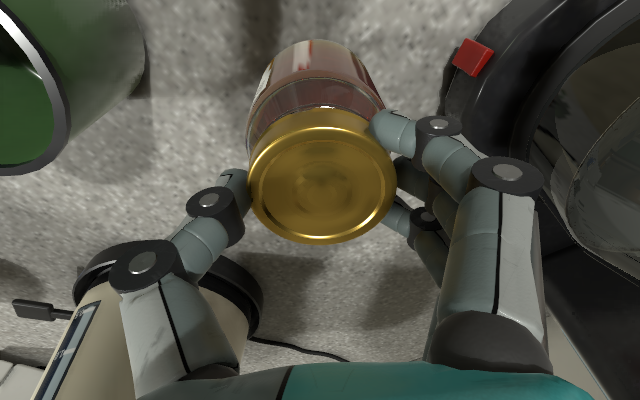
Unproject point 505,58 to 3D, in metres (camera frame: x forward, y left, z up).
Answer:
(0.145, -0.090, 0.069)

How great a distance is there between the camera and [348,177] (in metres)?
0.110

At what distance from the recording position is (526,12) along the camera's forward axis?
141 millimetres

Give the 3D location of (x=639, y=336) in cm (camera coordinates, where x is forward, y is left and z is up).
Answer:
(17.6, -18.8, -8.0)

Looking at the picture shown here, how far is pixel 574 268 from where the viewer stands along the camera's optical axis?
216 millimetres

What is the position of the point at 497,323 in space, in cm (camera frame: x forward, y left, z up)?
(4.2, -2.5, -1.7)

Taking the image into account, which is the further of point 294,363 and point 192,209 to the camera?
point 294,363

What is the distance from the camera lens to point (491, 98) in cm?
15.7

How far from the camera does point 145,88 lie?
18.3cm

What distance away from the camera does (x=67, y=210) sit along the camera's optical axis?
0.799 feet

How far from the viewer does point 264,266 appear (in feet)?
0.975

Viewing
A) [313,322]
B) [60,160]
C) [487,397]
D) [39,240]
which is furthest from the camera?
[313,322]

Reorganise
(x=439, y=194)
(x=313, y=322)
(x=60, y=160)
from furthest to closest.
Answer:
(x=313, y=322) → (x=60, y=160) → (x=439, y=194)

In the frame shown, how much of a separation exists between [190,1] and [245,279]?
225mm

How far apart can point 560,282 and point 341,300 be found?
0.663 feet

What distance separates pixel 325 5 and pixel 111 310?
0.849 feet

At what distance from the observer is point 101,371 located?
200 millimetres

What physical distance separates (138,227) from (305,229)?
0.200 meters

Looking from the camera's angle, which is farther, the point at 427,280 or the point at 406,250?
the point at 427,280

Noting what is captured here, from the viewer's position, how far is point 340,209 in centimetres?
12.0

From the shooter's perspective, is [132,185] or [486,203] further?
[132,185]

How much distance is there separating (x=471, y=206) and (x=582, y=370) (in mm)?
412

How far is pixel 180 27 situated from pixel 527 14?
0.575ft
